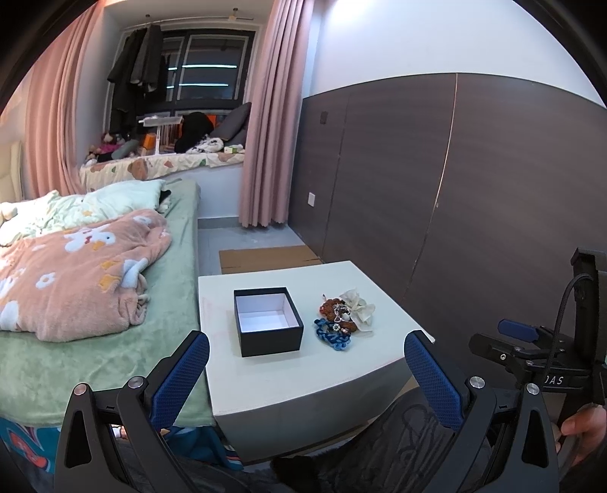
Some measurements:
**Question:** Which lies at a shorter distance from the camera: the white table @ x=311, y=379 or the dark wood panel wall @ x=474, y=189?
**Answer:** That's the white table.

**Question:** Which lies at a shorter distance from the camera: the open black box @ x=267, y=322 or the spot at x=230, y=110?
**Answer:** That's the open black box @ x=267, y=322.

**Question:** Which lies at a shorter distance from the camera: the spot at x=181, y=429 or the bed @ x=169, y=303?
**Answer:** That's the spot at x=181, y=429.

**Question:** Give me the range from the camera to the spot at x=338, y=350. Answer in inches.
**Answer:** Looks like 15.4 in.

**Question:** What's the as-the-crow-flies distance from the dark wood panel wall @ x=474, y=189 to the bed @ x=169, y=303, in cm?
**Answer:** approx 91.2 cm

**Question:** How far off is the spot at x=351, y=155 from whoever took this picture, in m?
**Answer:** Depth: 1.177 m.

